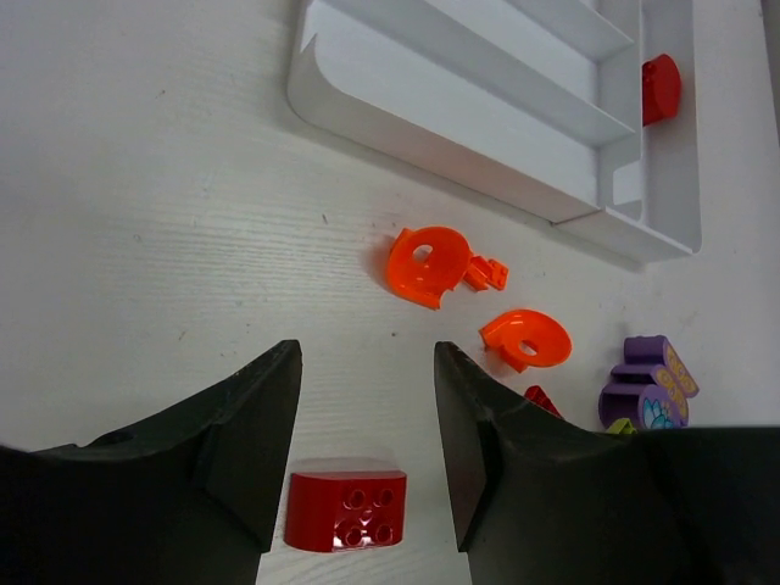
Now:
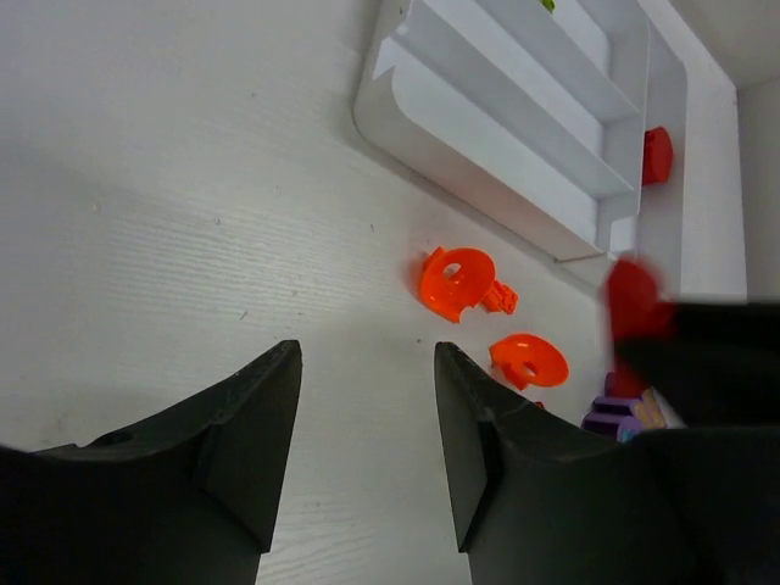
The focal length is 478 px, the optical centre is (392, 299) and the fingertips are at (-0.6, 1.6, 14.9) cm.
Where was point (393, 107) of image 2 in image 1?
[322, 82]
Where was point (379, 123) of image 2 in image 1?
[313, 101]
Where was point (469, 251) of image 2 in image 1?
[439, 230]
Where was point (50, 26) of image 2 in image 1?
out of view
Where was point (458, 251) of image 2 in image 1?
[426, 232]
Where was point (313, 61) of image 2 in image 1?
[232, 42]
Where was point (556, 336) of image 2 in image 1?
[556, 308]
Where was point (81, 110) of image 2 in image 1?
out of view
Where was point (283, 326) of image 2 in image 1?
[229, 341]
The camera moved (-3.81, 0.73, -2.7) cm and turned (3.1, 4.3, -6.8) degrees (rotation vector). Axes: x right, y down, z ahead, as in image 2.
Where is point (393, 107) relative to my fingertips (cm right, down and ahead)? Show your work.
Match in image 1: (322, 82)
Lens distortion: small
Without the rotation = (322, 82) rotated by (-3.1, -4.3, 6.8) degrees = (312, 101)
Parallax in x = 312 - 393 = -81 px
Pixels from centre = 312 - 392 = -80 px
Depth = (focal length · move right - pixels from centre · move ahead) / parallax = (478 · (-3.81) - (-80) · (-2.7)) / (-81) = (-1821.18 - 216) / (-81) = -2037.18 / (-81) = 25.2 cm
Right of the camera = (x - centre x) · depth / focal length = (393 - 392) · 25.2 / 478 = 0.1 cm
Down from the camera = (y - centre y) · depth / focal length = (107 - 299) · 25.2 / 478 = -10.1 cm
Offset = (right, down, depth) - fingertips = (0.1, -10.1, 25.2) - (-0.6, 1.6, 14.9) = (0.7, -11.7, 10.3) cm
Between the fingers? no
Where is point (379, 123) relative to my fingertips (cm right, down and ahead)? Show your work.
Match in image 1: (313, 101)
Lens distortion: small
Without the rotation = (313, 101) rotated by (-3.1, -4.3, 6.8) degrees = (300, 118)
Parallax in x = 300 - 379 = -79 px
Pixels from centre = 300 - 392 = -92 px
Depth = (focal length · move right - pixels from centre · move ahead) / parallax = (478 · (-3.81) - (-92) · (-2.7)) / (-79) = (-1821.18 - 248.4) / (-79) = -2069.58 / (-79) = 26.2 cm
Right of the camera = (x - centre x) · depth / focal length = (379 - 392) · 26.2 / 478 = -0.7 cm
Down from the camera = (y - centre y) · depth / focal length = (123 - 299) · 26.2 / 478 = -9.6 cm
Offset = (right, down, depth) - fingertips = (-0.7, -9.6, 26.2) - (-0.6, 1.6, 14.9) = (-0.1, -11.2, 11.3) cm
Between the fingers? no
